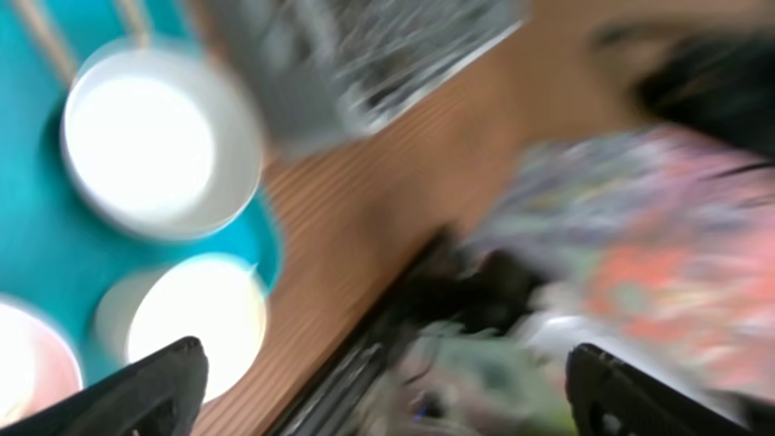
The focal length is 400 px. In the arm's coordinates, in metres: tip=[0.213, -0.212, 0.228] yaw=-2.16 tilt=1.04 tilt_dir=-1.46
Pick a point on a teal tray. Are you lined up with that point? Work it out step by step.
Teal tray: at (65, 254)
Spot straight below the gripper: (79, 301)
Error right in the image: about -0.009 m
Error up in the image: about 0.029 m
Image right, in the arm's axes = (cos(yaw), sin(yaw)) = (cos(-2.16), sin(-2.16)) = (-0.556, -0.831)
Image up, in the arm's axes = (-sin(yaw), cos(yaw)) = (0.831, -0.556)
Move = error right * image right + error up * image up = -0.009 * (-0.556, -0.831) + 0.029 * (0.831, -0.556) = (0.029, -0.009) m
New position = tip + move = (0.213, -0.212) + (0.029, -0.009) = (0.242, -0.221) m
Distance to move = sqrt(0.029^2 + (-0.009)^2) = 0.030 m
Lined up (within 0.02 m)? 0.030 >= 0.02, so no
